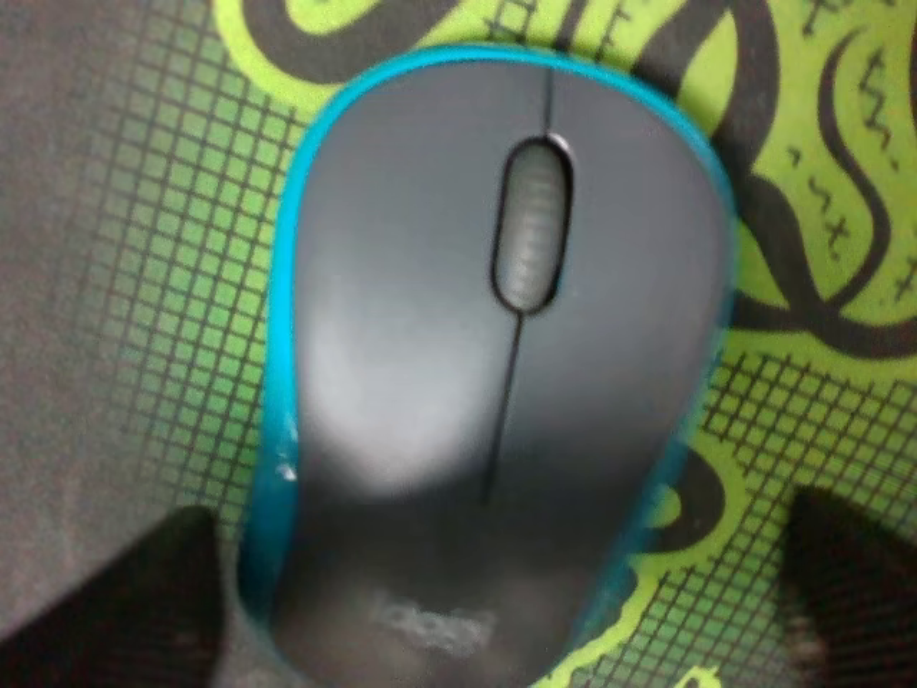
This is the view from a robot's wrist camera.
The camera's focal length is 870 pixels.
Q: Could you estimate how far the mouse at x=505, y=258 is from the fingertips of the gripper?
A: Close to 53 mm.
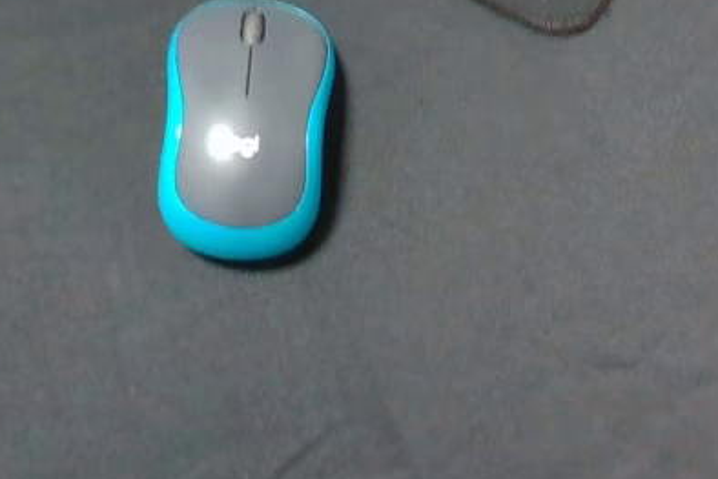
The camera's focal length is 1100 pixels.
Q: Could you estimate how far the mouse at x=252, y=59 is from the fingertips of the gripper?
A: Close to 245 mm.
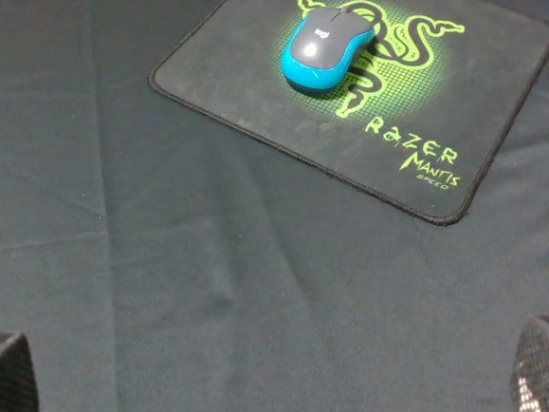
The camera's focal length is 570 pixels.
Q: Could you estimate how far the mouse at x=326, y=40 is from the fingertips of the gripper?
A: Close to 368 mm.
